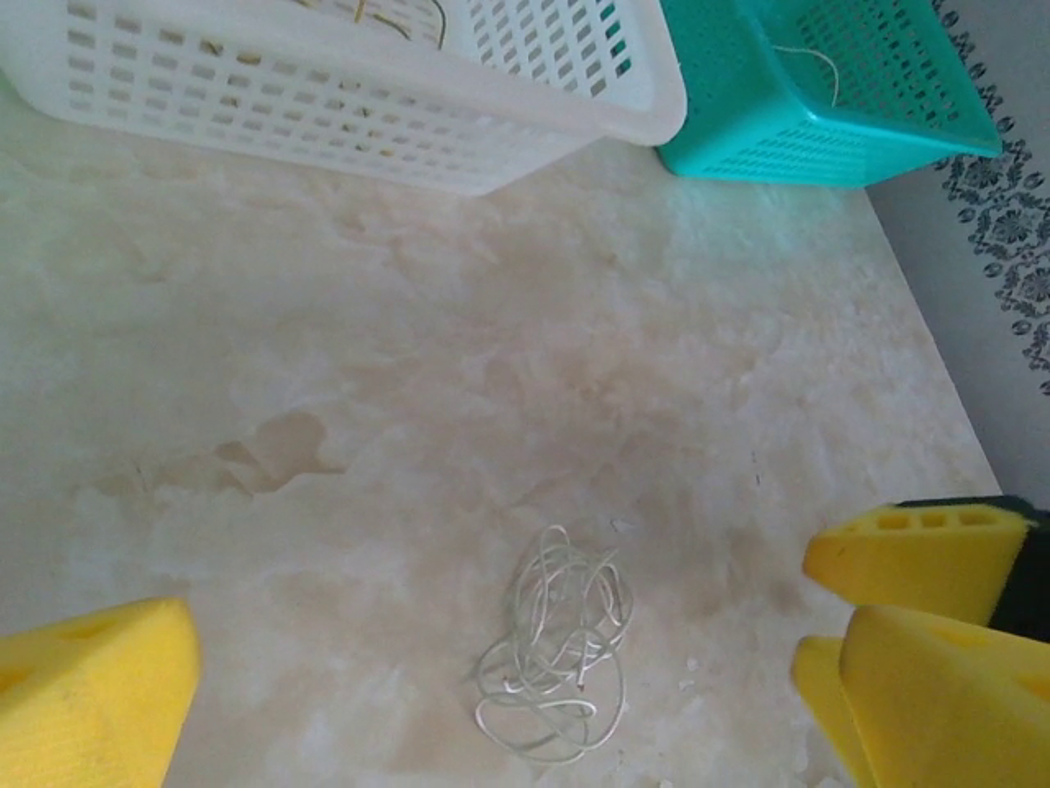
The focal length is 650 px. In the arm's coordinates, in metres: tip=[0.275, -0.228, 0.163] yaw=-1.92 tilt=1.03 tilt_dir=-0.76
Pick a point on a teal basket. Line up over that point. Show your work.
Teal basket: pixel (766, 122)
Where the gripper would land: (258, 673)
Error right in the image ≈ 0.201 m
Error up in the image ≈ 0.285 m
Image right, in the arm's axes = (cos(yaw), sin(yaw)) = (cos(-1.92), sin(-1.92)) = (-0.342, -0.940)
Image up, in the arm's axes = (-sin(yaw), cos(yaw)) = (0.940, -0.342)
Move = error right × image right + error up × image up = 0.201 × (-0.342, -0.940) + 0.285 × (0.940, -0.342) = (0.199, -0.286) m
Goal = tip + move = (0.275, -0.228) + (0.199, -0.286) = (0.474, -0.514) m
Length of the move = √(0.199² + (-0.286)²) = 0.348 m
Already lined up (within 0.02 m)? 0.348 ≥ 0.02, so no
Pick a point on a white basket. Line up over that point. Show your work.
White basket: pixel (443, 94)
Where the gripper would land: (258, 673)
Error right in the image ≈ 0.001 m
Error up in the image ≈ 0.158 m
Image right, in the arm's axes = (cos(yaw), sin(yaw)) = (cos(-1.92), sin(-1.92)) = (-0.342, -0.940)
Image up, in the arm's axes = (-sin(yaw), cos(yaw)) = (0.940, -0.342)
Move = error right × image right + error up × image up = 0.001 × (-0.342, -0.940) + 0.158 × (0.940, -0.342) = (0.148, -0.055) m
Goal = tip + move = (0.275, -0.228) + (0.148, -0.055) = (0.423, -0.283) m
Length of the move = √(0.148² + (-0.055)²) = 0.158 m
Already lined up (within 0.02 m)? 0.158 ≥ 0.02, so no
